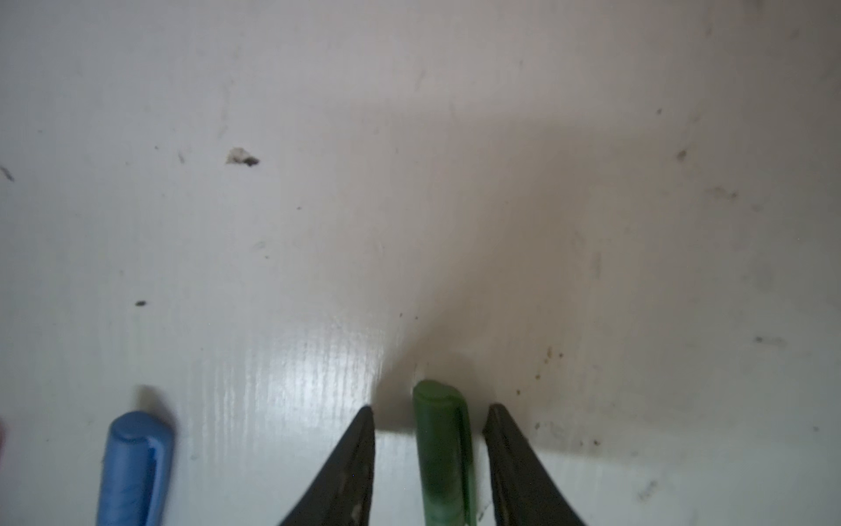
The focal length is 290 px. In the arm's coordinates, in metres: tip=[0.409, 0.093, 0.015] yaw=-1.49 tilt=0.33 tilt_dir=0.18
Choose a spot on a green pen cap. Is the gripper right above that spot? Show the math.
Green pen cap: pixel (445, 444)
Going straight down, the gripper lands at: (427, 423)
Offset right in the image: about 0.006 m
Offset up in the image: about -0.003 m
Image right, in the arm's axes = (cos(yaw), sin(yaw)) = (cos(-1.49), sin(-1.49)) = (0.081, -0.997)
Image up, in the arm's axes = (-sin(yaw), cos(yaw)) = (0.997, 0.081)
Move = offset right * image right + offset up * image up = 0.006 * (0.081, -0.997) + (-0.003) * (0.997, 0.081) = (-0.003, -0.006) m
Target = tip + move = (0.409, 0.093) + (-0.003, -0.006) = (0.406, 0.087) m
Length of the move = sqrt((-0.003)^2 + (-0.006)^2) = 0.007 m
Lined up (within 0.02 m)? 0.007 < 0.02, so yes
